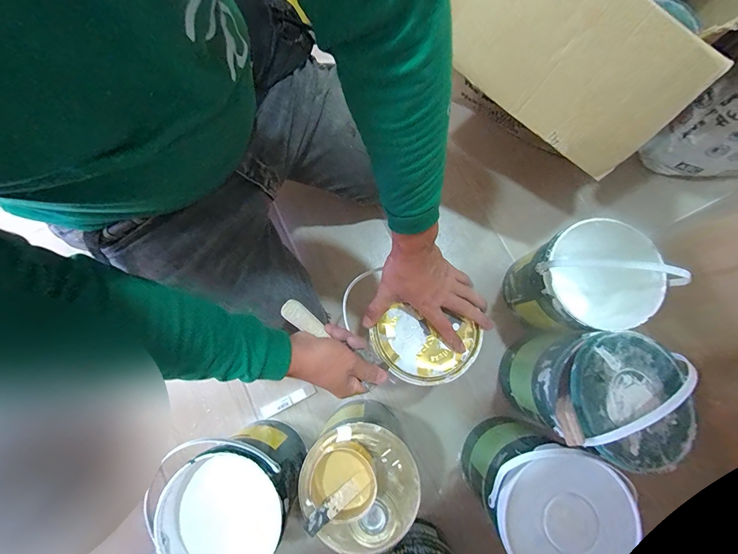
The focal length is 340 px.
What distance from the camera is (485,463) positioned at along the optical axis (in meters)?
0.556

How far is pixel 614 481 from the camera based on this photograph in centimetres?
43.8

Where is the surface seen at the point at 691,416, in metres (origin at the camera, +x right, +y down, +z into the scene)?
(0.423, 0.183, 0.444)

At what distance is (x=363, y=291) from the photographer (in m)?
0.694

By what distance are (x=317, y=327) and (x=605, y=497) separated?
434 millimetres

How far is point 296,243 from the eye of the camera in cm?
72.2

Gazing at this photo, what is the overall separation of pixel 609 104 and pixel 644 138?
69 mm

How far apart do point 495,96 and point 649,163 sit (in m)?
0.499

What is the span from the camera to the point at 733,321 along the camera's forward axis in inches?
20.42

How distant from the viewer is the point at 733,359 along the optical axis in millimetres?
544

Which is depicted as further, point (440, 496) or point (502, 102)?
point (440, 496)

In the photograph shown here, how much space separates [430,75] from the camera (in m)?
0.264

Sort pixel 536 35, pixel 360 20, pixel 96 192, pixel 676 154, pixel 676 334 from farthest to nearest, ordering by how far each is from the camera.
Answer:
pixel 676 154 > pixel 676 334 > pixel 536 35 > pixel 96 192 > pixel 360 20

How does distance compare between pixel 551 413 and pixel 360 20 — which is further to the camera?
pixel 551 413

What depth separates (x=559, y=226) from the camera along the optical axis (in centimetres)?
70.2

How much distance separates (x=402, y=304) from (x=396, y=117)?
0.276 m

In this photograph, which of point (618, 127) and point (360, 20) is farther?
point (618, 127)

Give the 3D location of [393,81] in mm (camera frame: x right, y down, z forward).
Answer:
(19, -151, 262)

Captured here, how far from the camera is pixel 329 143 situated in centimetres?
52.4

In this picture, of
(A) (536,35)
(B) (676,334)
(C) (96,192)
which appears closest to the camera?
(C) (96,192)

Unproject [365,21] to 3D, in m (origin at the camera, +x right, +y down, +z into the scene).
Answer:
(-0.002, -0.169, 0.224)

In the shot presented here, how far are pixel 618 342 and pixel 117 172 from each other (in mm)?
591

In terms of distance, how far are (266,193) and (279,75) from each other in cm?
16.1
